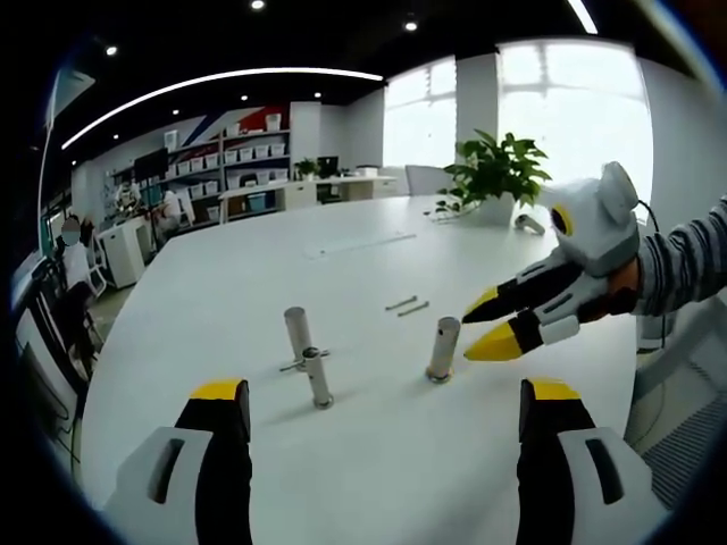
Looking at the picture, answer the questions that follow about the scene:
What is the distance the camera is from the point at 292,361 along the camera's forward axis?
22.7 cm

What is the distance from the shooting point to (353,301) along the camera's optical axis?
1.104 ft

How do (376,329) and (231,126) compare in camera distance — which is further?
(231,126)

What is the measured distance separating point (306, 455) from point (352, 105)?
617.9 cm

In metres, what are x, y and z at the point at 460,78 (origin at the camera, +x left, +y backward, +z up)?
(-1.072, -2.203, 2.596)

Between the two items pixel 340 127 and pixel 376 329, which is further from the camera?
pixel 340 127

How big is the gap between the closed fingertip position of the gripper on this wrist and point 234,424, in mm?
76

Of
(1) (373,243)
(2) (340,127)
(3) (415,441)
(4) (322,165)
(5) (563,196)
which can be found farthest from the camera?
(2) (340,127)

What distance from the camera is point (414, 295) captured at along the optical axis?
0.348 metres

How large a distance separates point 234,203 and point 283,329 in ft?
15.333

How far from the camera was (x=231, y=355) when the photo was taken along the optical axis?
0.223 meters

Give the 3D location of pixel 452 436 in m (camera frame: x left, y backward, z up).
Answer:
(-0.059, -0.153, -0.126)

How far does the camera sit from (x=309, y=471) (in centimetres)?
12.5

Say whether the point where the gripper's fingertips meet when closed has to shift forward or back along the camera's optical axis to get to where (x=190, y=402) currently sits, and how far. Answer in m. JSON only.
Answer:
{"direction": "back", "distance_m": 0.056}

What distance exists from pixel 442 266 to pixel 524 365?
10.43 inches

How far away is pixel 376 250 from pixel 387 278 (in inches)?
5.42

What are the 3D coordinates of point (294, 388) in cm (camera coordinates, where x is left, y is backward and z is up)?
(7.8, -19.6, -10.3)

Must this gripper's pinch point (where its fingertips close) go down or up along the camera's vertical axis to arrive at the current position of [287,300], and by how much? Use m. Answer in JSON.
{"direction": "up", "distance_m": 0.025}

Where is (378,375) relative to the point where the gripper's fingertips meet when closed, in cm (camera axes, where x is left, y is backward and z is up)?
(0.3, -10.2, -3.5)

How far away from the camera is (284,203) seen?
103.63 inches

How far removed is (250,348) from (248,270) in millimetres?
236

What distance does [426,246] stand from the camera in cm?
54.8

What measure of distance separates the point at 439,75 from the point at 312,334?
400.2 centimetres

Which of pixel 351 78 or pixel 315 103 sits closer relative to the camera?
pixel 351 78

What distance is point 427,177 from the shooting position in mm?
1434

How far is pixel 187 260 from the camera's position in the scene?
1.579ft

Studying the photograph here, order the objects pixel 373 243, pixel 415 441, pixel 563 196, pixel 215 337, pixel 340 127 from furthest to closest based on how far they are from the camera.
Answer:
pixel 340 127, pixel 373 243, pixel 215 337, pixel 415 441, pixel 563 196
